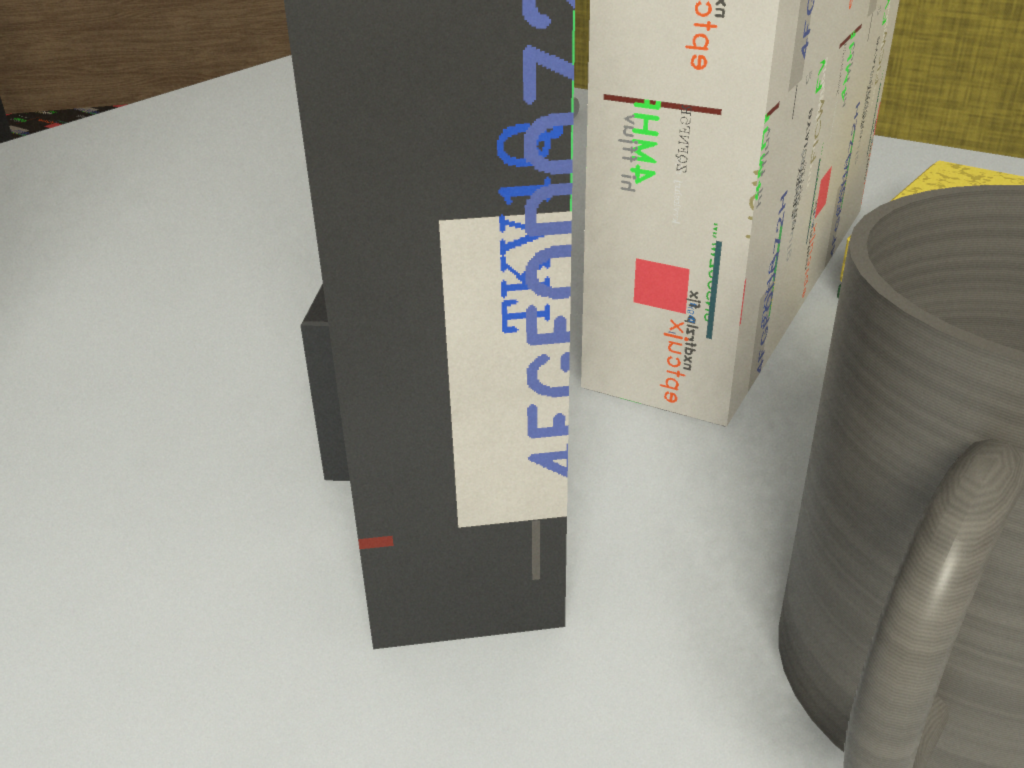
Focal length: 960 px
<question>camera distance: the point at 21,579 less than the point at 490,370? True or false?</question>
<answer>False.</answer>
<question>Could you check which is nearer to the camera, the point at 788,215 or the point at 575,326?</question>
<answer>The point at 788,215.</answer>
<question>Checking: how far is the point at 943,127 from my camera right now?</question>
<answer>About 29.1 inches.</answer>
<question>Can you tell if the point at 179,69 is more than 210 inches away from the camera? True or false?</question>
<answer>False.</answer>
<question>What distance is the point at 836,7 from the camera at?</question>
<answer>About 11.3 inches.</answer>
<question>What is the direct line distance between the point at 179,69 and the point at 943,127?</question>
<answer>About 110.8 inches.</answer>
